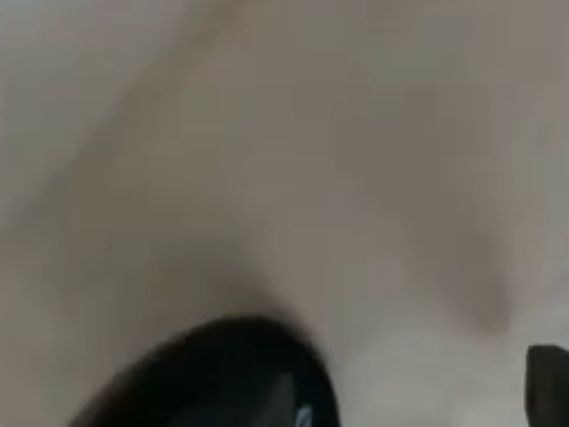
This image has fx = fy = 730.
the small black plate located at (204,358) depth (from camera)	10.6cm
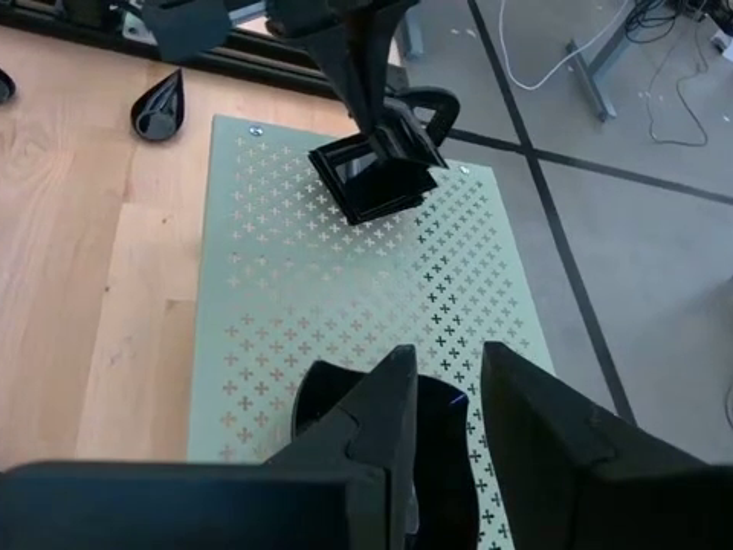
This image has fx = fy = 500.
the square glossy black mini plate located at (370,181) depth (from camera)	33.6cm
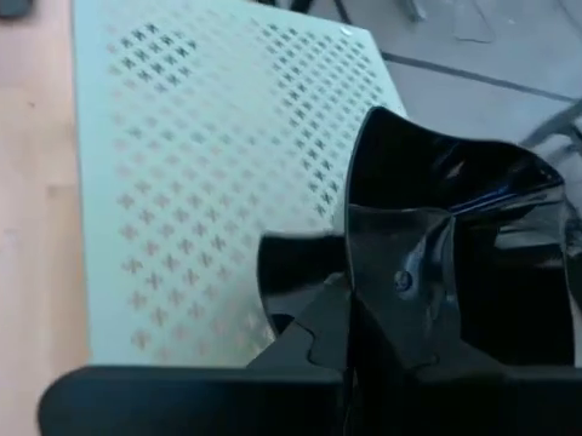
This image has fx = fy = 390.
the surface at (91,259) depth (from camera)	16.9cm
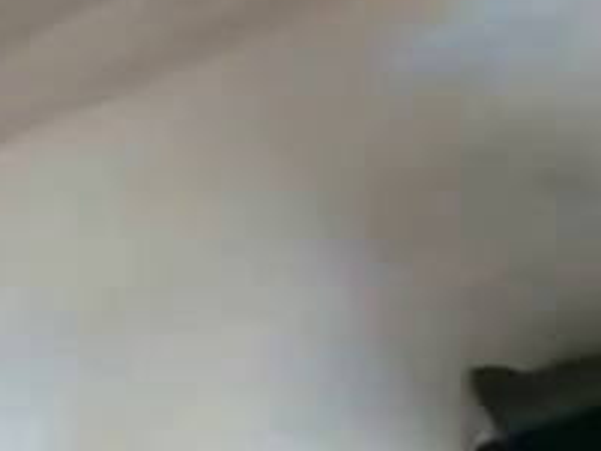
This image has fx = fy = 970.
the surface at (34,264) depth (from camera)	11.7cm
